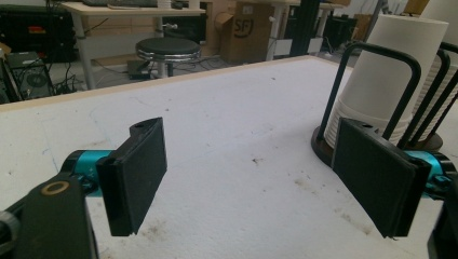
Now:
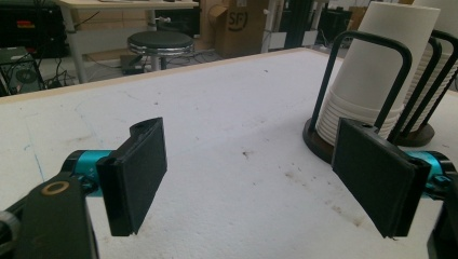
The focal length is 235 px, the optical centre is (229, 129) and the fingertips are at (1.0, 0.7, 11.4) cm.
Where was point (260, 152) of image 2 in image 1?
[270, 159]
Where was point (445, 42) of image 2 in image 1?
[453, 54]
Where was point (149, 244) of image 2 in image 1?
[164, 248]
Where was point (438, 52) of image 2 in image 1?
[446, 63]
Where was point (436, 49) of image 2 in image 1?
[445, 60]
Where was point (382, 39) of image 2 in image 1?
[391, 51]
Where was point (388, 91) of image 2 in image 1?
[397, 101]
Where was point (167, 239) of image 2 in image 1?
[181, 243]
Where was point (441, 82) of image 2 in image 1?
[449, 93]
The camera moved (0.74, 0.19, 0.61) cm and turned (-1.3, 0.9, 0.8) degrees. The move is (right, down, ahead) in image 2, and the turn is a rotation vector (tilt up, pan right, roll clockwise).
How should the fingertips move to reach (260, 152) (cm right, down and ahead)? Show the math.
In image 1: (270, 159)
Lens distortion: small
Corrected for the turn = (270, 159) rotated by (1.3, -0.9, -0.8) degrees = (266, 153)
Shift in x = 266 - 260 = 6 px, too small to triangulate
Depth by eye: about 25.6 cm
Right of the camera = (x - centre x) * depth / focal length = (260 - 229) * 25.6 / 235 = 3.4 cm
Down from the camera = (y - centre y) * depth / focal length = (152 - 129) * 25.6 / 235 = 2.5 cm
Offset = (right, down, depth) - fingertips = (3.4, 2.5, 25.6) - (1.0, 0.7, 11.4) = (2.4, 1.8, 14.2) cm
Between the fingers? no
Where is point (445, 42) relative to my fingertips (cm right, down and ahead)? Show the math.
In image 1: (453, 54)
Lens distortion: small
Corrected for the turn = (453, 54) rotated by (1.3, -0.9, -0.8) degrees = (447, 46)
Shift in y = 46 - 42 = 4 px, too small to triangulate
Depth by eye: about 24.1 cm
Right of the camera: about 22.4 cm
Down from the camera: about -9.0 cm
Offset = (right, down, depth) - fingertips = (22.4, -9.0, 24.1) - (1.0, 0.7, 11.4) = (21.4, -9.7, 12.7) cm
Between the fingers? no
